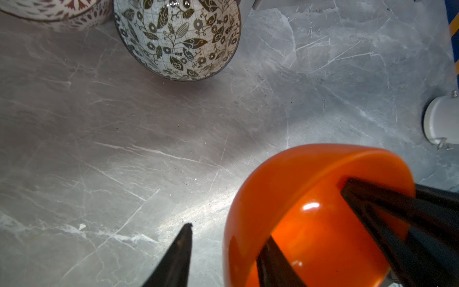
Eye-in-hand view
Operator: teleop check: sideways distance from claw to the orange bowl at (319, 219)? Tell me briefly.
Robot: It's 8.4 cm right.
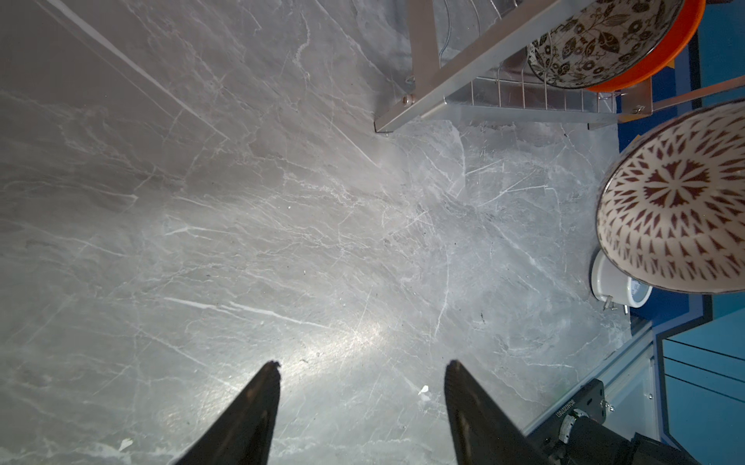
Operator: teleop check: sideways distance from claw to the white lattice bowl at (671, 205)? Tell me briefly.
Robot: It's 22.6 cm right.
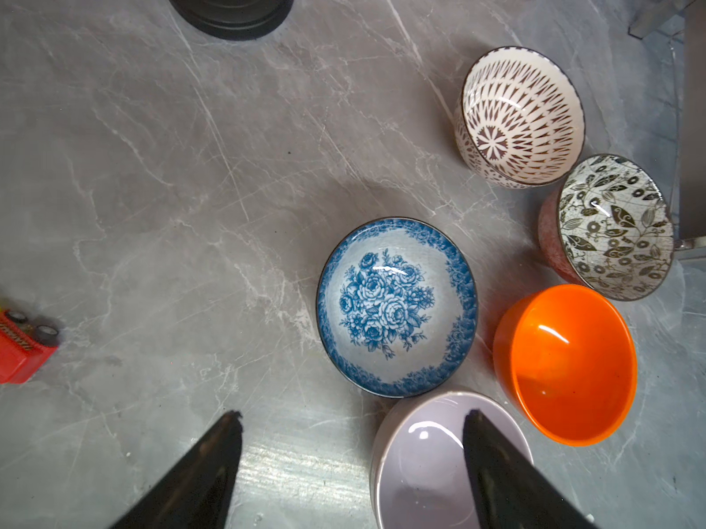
Operator: teleop check: sideways distance from claw to the leaf-patterned bowl at (603, 225)? Tell me briefly.
Robot: It's 24.5 cm right.
